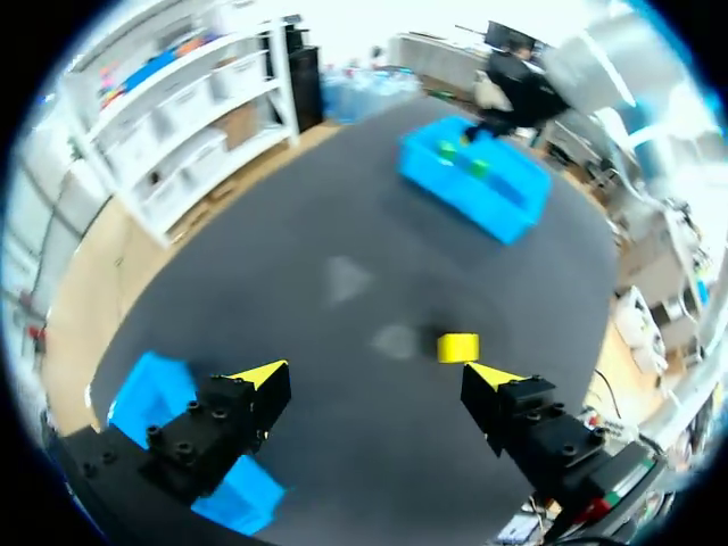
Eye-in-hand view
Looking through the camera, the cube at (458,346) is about 244 millimeters away.
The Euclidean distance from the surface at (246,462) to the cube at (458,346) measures 283 millimeters.
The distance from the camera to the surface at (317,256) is 314 millimeters.
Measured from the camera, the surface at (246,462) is 184 millimeters away.
